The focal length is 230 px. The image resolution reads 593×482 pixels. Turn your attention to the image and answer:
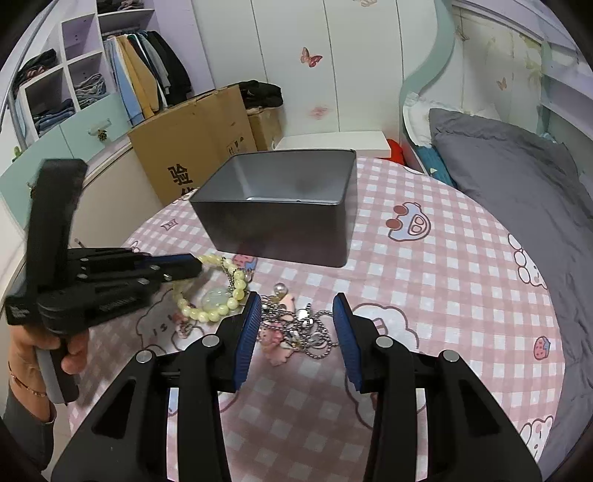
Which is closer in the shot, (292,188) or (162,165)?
(292,188)

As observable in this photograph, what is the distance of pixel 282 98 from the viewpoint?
1.174 meters

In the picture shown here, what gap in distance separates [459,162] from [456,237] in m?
0.704

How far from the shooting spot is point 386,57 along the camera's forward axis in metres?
0.866

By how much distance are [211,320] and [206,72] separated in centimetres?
145.9

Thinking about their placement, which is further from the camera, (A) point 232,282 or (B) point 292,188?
(B) point 292,188

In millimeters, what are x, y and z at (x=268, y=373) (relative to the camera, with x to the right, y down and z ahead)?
(-19, 92, 140)

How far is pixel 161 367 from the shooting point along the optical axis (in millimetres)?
64

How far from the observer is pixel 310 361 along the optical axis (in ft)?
0.466

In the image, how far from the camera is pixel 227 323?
0.299 feet

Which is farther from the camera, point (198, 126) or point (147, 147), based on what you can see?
point (147, 147)

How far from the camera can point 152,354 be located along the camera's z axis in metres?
0.063

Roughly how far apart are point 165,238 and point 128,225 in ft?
2.578

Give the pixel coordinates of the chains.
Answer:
(308, 326)

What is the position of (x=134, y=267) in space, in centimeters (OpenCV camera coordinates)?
(-14.3, 2.3, 16.6)

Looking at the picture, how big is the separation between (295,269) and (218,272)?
77 millimetres

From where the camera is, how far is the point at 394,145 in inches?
45.90

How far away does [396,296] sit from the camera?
0.164 meters
